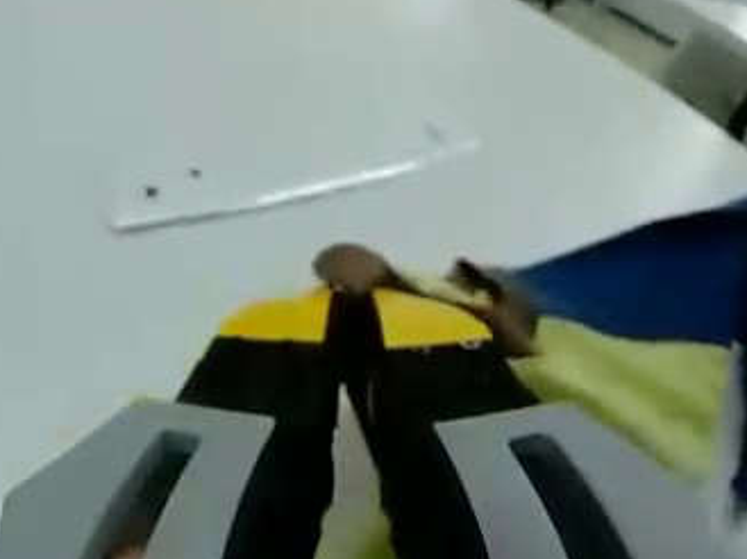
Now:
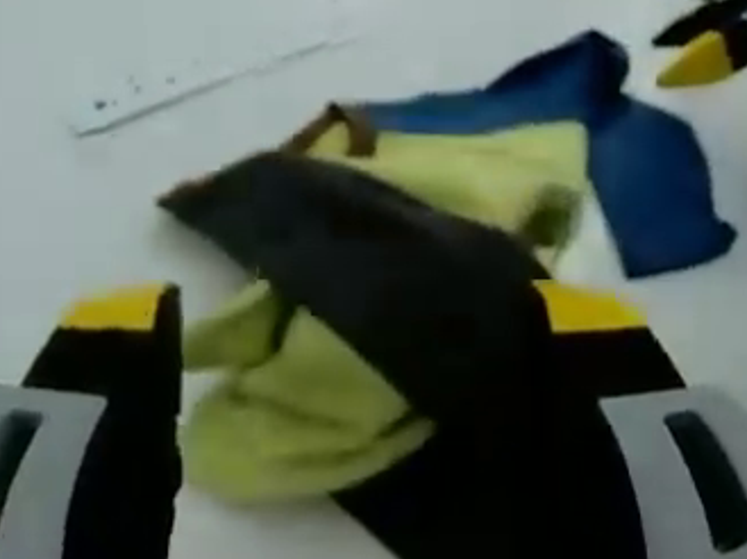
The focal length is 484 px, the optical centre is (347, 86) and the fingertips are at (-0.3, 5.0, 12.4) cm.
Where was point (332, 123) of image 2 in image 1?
[471, 288]
